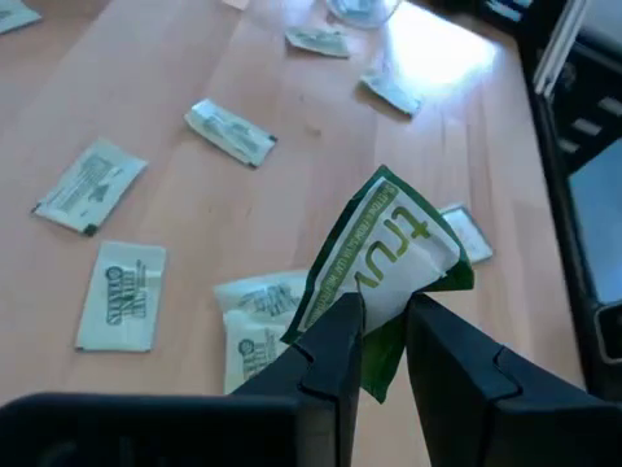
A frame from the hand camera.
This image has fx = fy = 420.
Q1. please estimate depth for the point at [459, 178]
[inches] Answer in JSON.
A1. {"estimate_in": 14.5}

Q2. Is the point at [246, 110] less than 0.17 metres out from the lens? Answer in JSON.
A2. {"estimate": false}

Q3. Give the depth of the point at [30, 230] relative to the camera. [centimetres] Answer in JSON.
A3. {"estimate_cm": 23.1}

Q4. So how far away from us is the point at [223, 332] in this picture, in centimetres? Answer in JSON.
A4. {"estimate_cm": 23.5}

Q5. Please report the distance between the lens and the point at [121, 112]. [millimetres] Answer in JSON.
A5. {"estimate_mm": 289}

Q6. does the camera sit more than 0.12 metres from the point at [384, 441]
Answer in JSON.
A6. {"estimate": true}

